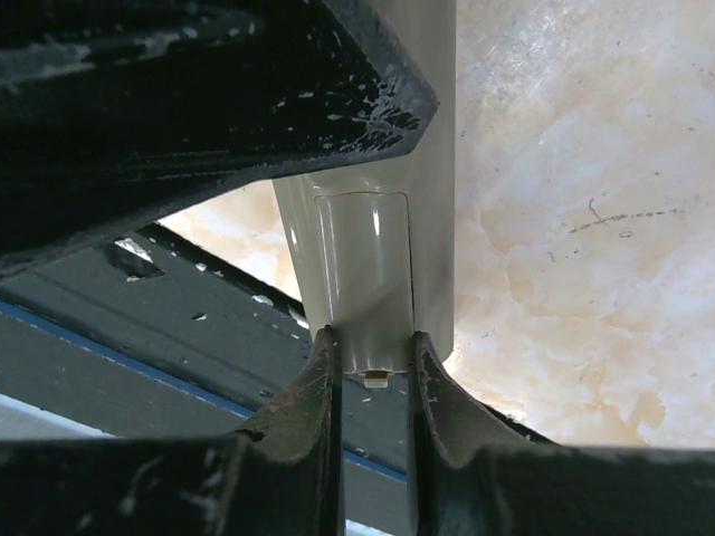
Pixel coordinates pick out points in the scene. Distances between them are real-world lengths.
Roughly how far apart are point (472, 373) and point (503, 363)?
1.4 cm

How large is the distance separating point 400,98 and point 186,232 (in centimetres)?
11.5

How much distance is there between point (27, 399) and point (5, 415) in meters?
0.022

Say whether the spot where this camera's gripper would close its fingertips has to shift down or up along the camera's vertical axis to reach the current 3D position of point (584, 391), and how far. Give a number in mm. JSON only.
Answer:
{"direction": "down", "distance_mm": 32}

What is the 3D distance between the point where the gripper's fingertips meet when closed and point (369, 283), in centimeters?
2.4

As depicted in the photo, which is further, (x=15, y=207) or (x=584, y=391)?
(x=584, y=391)

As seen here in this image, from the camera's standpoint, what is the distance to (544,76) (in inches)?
4.79

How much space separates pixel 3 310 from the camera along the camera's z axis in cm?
18.5

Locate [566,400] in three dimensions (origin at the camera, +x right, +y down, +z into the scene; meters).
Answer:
(0.092, 0.058, 0.204)

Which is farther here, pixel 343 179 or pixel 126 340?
pixel 126 340

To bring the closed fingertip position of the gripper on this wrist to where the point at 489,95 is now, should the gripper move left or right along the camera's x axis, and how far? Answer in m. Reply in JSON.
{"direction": "right", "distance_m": 0.027}

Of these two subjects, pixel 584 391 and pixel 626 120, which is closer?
pixel 626 120

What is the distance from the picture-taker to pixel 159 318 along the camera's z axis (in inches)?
7.35

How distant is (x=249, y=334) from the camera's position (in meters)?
0.189

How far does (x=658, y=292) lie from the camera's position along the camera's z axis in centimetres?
16.3

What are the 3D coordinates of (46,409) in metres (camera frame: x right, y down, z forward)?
(-0.135, 0.062, 0.220)

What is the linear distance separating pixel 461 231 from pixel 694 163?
0.070 metres

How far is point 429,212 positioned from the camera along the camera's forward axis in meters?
0.127

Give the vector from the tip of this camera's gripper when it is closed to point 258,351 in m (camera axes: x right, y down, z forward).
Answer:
(-0.047, 0.011, 0.046)

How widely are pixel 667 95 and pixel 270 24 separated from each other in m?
0.118

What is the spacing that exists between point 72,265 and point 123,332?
0.033 metres

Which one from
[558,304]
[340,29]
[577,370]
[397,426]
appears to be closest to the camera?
[340,29]

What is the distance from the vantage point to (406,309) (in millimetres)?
136

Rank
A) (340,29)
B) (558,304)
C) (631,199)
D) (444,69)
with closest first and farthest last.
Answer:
1. (340,29)
2. (444,69)
3. (631,199)
4. (558,304)

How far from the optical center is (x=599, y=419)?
8.30 inches

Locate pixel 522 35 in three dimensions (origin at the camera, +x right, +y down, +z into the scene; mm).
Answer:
(41, -58, 116)

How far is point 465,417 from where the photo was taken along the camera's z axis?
8.0 cm
